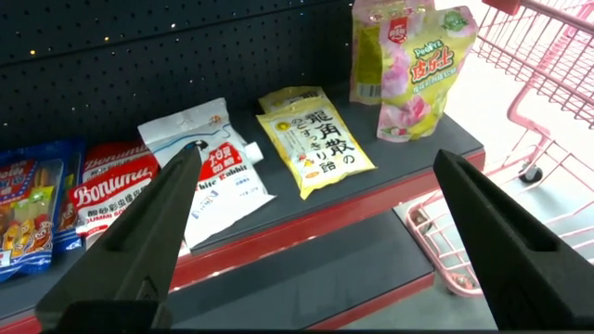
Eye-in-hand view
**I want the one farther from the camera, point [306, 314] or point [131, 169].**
Point [306, 314]

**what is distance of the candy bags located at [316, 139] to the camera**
496 millimetres

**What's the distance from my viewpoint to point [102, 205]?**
408 millimetres

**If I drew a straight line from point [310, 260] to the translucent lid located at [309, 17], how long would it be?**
I don't see any translucent lid in this image.

